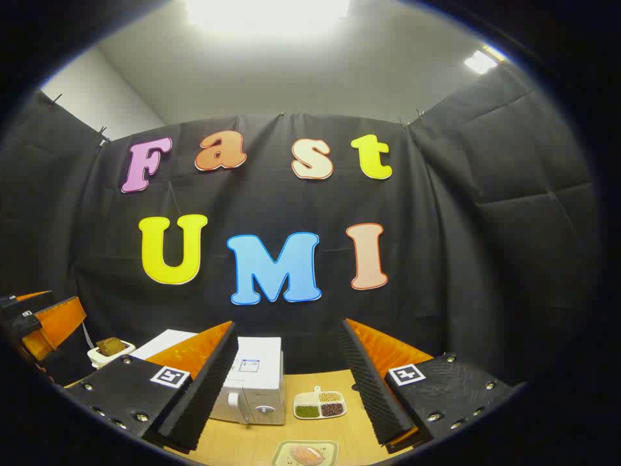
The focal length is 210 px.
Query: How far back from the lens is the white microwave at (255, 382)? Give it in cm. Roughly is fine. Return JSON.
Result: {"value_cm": 33}
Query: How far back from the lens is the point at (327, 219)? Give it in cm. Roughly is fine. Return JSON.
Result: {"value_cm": 84}
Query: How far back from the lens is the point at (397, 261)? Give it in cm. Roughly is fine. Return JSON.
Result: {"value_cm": 83}
